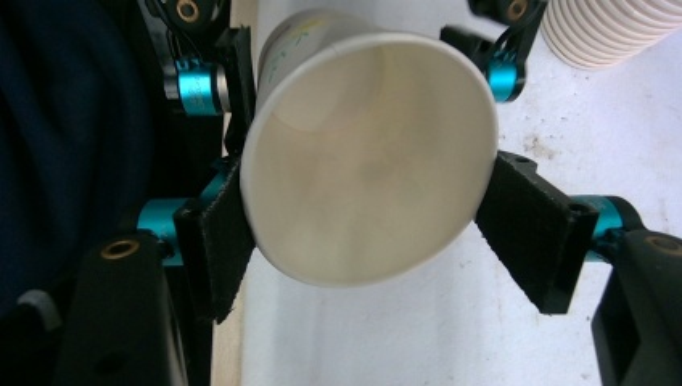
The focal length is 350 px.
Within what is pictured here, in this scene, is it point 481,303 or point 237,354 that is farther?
point 481,303

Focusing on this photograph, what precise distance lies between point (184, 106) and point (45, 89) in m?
0.206

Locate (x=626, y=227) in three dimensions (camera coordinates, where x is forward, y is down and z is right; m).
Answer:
(0.069, 0.007, 0.057)

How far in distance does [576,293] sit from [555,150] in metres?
0.088

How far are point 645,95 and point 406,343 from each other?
23.3 cm

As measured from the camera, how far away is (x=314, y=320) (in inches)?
7.31

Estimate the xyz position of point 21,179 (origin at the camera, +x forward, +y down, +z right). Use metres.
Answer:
(0.200, -0.008, -0.184)

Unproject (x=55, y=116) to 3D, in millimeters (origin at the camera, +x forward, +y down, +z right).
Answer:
(227, -50, -187)

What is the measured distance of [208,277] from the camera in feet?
0.220

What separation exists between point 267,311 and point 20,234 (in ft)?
0.482

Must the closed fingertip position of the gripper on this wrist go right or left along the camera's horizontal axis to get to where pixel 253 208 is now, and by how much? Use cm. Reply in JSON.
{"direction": "left", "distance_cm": 2.9}

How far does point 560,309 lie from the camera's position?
79 millimetres

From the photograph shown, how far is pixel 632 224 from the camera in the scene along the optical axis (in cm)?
7.0

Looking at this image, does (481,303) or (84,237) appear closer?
(481,303)

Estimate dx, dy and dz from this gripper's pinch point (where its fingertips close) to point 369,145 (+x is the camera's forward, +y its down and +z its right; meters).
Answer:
(0.011, -0.023, 0.001)

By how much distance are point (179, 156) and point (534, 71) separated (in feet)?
0.934

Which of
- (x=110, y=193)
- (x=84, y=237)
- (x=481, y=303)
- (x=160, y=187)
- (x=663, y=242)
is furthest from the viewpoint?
(x=160, y=187)

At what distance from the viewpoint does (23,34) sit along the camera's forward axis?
0.236 meters

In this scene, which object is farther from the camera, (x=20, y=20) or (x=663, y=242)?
(x=20, y=20)

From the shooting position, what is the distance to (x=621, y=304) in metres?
0.062

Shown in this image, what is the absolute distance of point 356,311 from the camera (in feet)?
0.620

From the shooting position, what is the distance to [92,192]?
0.795ft

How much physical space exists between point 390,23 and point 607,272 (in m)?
0.204

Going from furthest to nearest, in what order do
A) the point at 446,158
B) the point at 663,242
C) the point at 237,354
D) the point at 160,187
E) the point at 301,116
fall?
the point at 160,187 → the point at 237,354 → the point at 301,116 → the point at 446,158 → the point at 663,242

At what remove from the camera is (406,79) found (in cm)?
10.5

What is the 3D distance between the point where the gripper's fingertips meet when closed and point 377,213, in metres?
0.007

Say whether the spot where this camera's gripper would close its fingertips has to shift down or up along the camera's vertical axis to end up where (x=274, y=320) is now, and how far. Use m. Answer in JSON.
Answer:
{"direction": "down", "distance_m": 0.061}
